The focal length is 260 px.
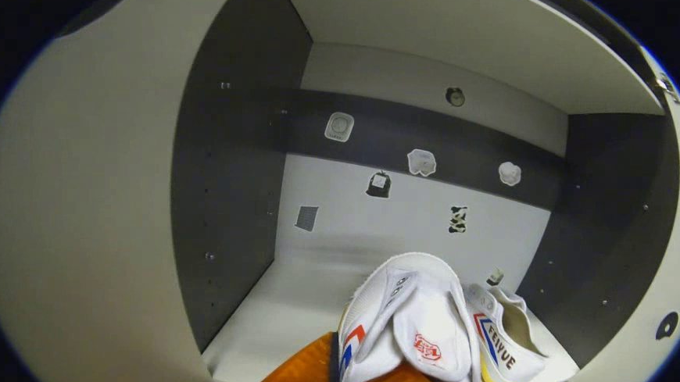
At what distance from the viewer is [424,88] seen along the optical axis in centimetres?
33.0

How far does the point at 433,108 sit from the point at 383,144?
0.099m

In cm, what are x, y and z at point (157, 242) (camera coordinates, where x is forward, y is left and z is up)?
(10.4, 9.7, -2.7)

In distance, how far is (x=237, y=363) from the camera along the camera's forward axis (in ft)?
0.553

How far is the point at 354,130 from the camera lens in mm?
358

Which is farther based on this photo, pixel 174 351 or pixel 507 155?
pixel 507 155

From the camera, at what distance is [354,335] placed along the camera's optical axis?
105 mm

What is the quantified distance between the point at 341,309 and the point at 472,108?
1.271ft

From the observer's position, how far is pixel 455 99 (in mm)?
326

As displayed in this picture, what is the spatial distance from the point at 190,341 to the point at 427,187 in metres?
0.362

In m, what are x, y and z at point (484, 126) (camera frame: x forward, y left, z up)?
(0.328, -0.218, 0.120)

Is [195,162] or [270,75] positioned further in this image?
[270,75]

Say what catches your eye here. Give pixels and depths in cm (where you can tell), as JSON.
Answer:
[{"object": "white shelf", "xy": [280, 315], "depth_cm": 26.8}, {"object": "white shoe", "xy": [409, 318]}, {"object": "open shoe cabinet", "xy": [233, 173], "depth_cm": 21.4}]

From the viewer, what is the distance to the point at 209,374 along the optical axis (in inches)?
5.63

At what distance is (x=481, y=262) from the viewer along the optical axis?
1.219 ft

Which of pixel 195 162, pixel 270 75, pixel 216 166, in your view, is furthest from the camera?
pixel 270 75

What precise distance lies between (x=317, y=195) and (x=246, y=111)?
0.206 meters

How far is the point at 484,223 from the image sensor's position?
1.174ft
